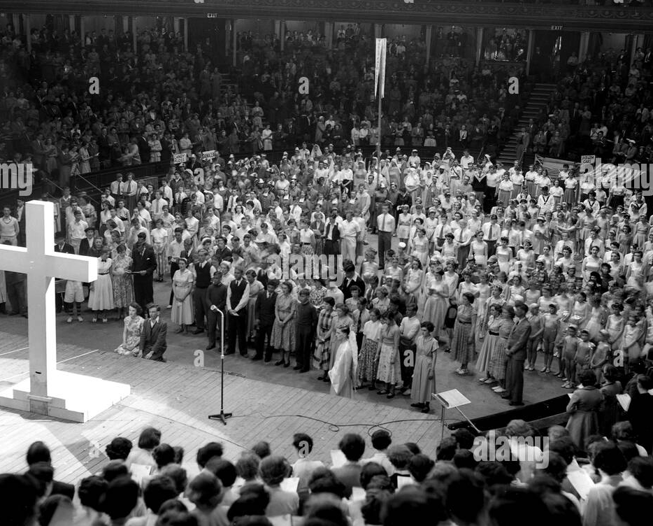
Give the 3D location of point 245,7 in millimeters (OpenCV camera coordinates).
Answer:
(-2760, -8633, 31941)

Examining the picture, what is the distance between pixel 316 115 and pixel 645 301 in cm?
1822

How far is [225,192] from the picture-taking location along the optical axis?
22.0 metres

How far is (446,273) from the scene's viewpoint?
16.7 m

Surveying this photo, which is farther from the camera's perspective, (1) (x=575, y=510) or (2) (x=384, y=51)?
(2) (x=384, y=51)

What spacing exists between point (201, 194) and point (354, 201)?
3721 millimetres

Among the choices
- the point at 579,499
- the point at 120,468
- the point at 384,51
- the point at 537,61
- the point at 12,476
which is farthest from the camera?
the point at 537,61

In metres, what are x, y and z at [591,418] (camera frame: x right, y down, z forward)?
(3.10, 1.82, 10.96)

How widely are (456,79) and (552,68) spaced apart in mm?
5203

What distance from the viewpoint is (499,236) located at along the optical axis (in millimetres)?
19596

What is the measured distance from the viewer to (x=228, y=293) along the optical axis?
51.2 feet

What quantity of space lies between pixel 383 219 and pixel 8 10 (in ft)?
47.7

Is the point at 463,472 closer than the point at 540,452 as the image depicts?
Yes

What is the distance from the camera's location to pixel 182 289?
16502mm

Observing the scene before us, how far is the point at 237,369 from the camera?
14.9m

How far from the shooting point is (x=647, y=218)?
2456cm

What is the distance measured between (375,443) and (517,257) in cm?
1169

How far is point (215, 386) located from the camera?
490 inches

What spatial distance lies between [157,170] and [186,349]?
1201 cm

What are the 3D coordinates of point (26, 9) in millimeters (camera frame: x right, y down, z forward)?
(-9080, -7656, 28392)

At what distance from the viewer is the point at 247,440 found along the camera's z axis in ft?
35.6

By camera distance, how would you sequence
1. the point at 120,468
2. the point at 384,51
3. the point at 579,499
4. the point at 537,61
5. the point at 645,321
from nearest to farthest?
the point at 120,468 < the point at 579,499 < the point at 645,321 < the point at 384,51 < the point at 537,61

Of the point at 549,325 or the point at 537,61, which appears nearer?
the point at 549,325
